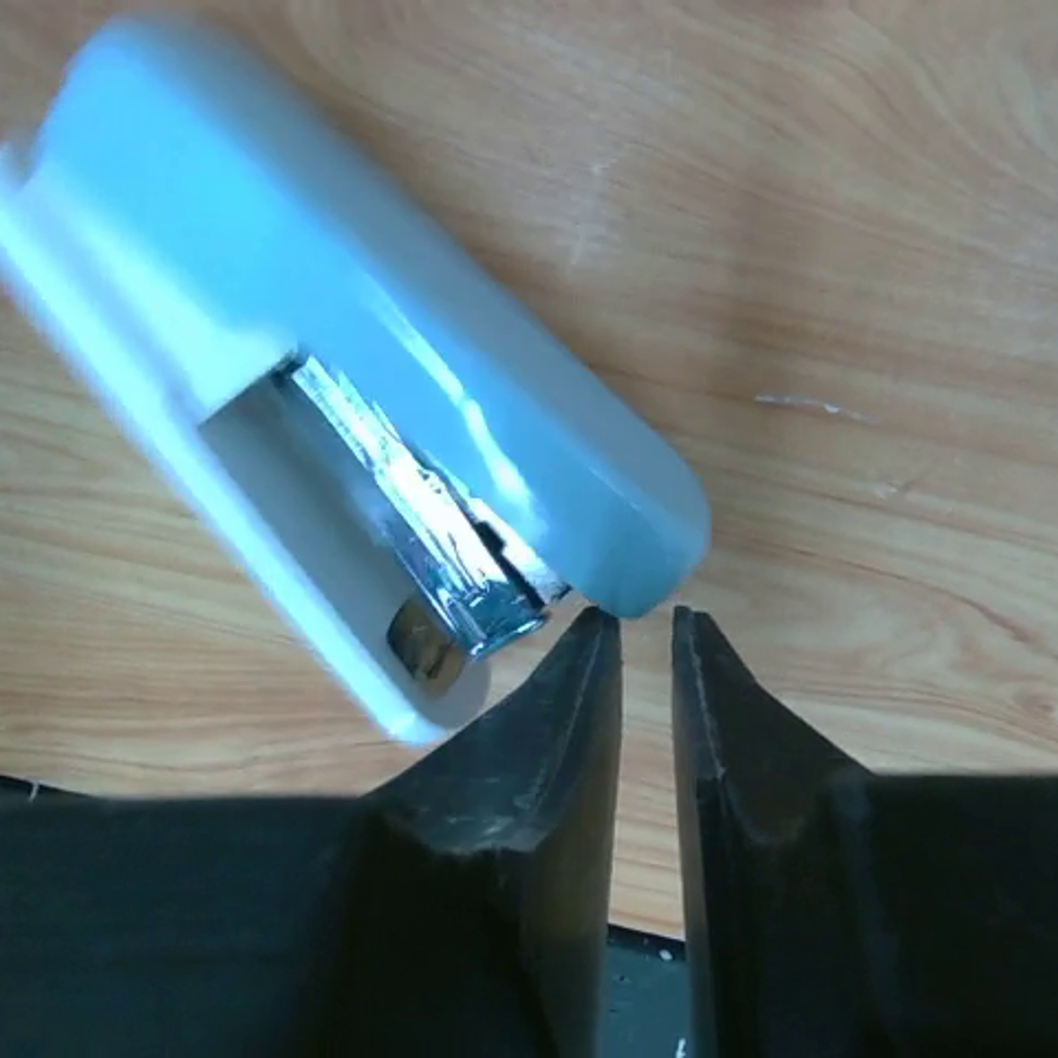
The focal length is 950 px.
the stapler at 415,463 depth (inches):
5.4
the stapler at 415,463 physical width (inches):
2.1
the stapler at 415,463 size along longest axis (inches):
3.6
